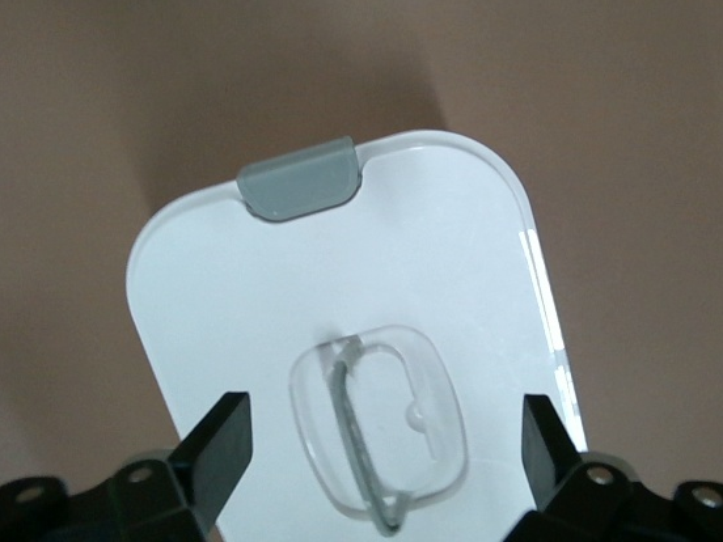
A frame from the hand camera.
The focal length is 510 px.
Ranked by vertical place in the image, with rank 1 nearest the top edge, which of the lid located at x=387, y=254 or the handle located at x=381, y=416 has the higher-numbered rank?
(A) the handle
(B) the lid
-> A
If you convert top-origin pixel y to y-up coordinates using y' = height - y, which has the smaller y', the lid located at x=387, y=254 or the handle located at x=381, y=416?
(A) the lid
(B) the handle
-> B
